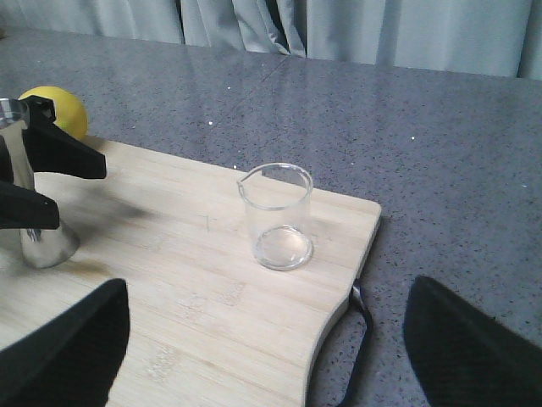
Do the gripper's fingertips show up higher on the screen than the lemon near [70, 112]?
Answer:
no
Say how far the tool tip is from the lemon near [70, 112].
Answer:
around 0.360 meters
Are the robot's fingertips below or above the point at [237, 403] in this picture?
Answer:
above
